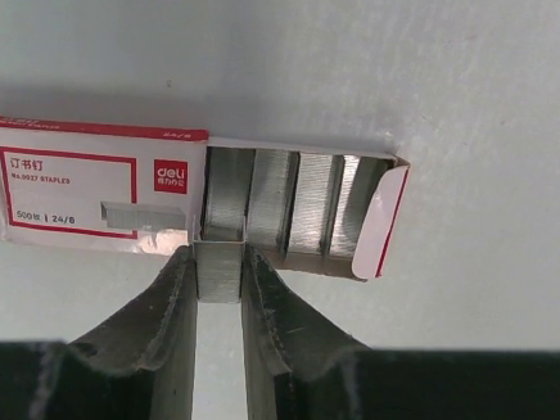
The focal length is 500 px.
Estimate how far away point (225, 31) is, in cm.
14.1
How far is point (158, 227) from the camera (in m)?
0.155
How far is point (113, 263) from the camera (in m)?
0.176
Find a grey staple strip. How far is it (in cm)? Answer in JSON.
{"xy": [276, 165], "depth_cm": 15.0}
